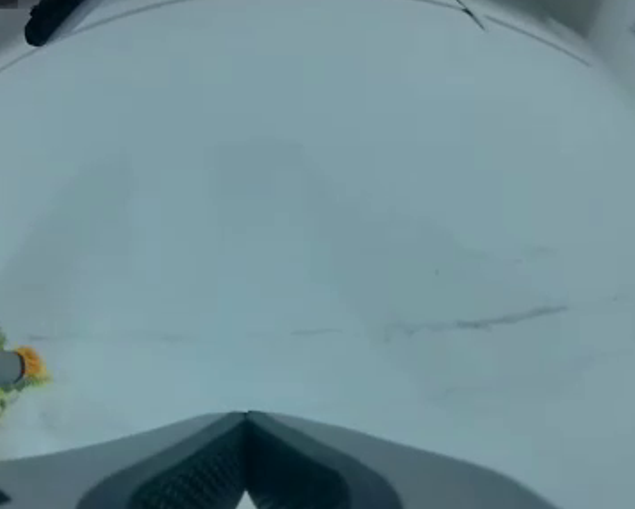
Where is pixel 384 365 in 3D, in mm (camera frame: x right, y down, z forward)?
(97, 150, 363)

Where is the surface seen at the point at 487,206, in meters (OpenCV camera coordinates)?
(0.315, -0.090, 0.483)

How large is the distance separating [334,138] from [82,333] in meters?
0.542

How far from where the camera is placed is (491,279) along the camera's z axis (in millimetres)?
434

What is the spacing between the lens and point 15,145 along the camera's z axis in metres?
0.395

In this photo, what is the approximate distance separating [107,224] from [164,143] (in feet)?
0.610

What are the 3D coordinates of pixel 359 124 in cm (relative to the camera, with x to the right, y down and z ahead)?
(8.6, -24.5, 50.2)

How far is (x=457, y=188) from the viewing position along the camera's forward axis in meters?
0.484

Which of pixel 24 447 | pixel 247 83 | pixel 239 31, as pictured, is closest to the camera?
pixel 24 447

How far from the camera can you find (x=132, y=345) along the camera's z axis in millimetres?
315

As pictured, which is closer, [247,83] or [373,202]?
[373,202]

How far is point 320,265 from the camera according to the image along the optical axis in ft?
1.303

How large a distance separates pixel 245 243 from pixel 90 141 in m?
0.426

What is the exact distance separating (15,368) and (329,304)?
357 mm

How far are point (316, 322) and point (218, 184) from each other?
0.885 ft

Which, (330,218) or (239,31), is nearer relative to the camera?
(330,218)

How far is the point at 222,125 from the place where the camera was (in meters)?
0.462

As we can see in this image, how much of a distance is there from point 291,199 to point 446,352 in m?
0.330

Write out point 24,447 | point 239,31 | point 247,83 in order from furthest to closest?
1. point 239,31
2. point 247,83
3. point 24,447

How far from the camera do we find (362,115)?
512 mm

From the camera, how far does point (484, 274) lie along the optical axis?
43.5 cm

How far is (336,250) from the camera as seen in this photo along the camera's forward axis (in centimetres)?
40.8

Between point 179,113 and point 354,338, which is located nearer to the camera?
point 354,338
